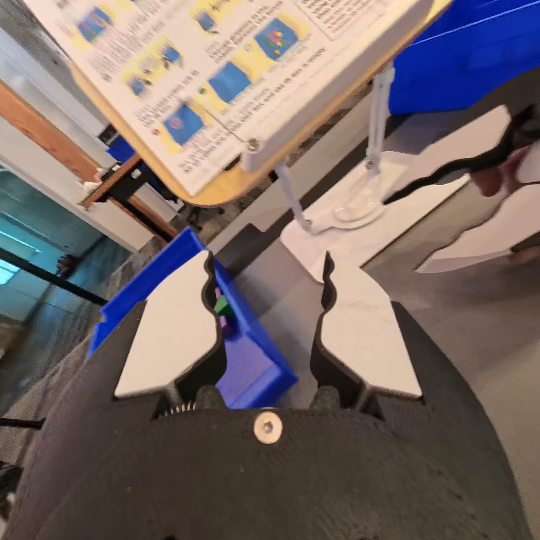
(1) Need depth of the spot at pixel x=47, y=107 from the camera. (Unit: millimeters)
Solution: 2660 millimeters
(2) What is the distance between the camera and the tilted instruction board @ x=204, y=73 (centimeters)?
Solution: 20.9 centimeters
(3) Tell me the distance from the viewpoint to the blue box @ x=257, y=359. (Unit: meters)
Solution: 0.276 meters
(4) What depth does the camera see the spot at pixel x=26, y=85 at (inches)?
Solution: 98.8 inches
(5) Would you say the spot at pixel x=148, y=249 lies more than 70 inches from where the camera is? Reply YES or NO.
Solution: YES
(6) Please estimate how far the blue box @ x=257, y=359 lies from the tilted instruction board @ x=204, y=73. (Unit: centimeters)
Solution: 30.2 centimeters
